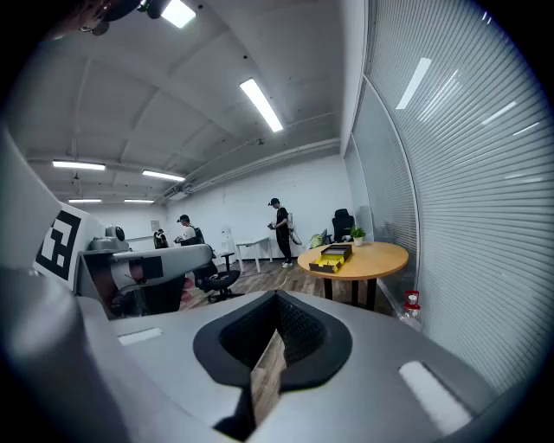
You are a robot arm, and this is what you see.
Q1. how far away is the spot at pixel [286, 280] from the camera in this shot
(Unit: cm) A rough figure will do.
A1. roughly 232 centimeters

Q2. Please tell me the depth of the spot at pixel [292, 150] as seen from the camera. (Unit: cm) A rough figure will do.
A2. roughly 286 centimeters

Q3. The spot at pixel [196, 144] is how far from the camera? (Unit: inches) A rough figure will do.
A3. roughly 126 inches

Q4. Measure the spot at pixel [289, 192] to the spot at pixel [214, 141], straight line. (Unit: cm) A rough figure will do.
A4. roughly 273 centimeters

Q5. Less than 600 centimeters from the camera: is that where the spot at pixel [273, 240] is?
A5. yes

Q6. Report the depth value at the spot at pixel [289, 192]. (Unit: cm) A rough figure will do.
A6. roughly 352 centimeters

